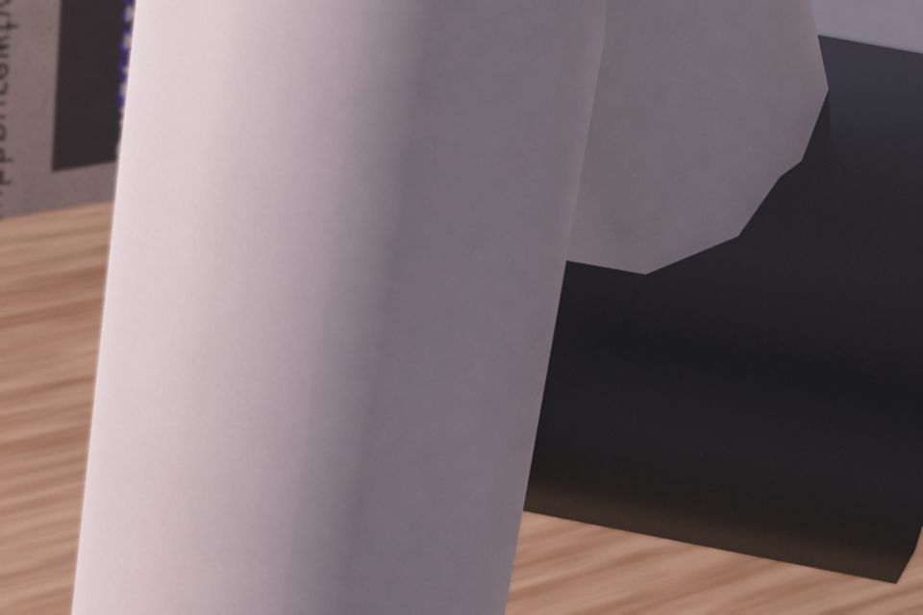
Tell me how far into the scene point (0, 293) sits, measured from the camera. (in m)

1.33m.

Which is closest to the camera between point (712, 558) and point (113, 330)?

Point (113, 330).

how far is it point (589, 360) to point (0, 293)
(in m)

0.95m.

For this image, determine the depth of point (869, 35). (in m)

3.88m.

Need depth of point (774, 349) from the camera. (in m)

0.41m.

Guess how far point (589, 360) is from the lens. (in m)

0.42m.

